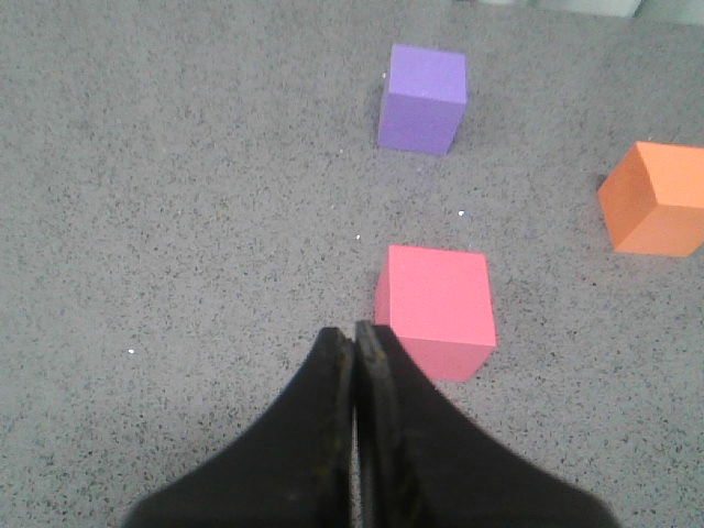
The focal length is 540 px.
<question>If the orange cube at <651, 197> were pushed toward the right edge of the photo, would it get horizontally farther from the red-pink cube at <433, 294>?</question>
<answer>yes</answer>
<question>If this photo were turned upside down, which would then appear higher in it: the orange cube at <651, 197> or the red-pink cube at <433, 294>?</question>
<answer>the red-pink cube</answer>
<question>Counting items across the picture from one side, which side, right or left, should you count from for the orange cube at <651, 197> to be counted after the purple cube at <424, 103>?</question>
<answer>left</answer>
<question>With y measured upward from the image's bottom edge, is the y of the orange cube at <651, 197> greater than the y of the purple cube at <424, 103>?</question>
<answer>no</answer>
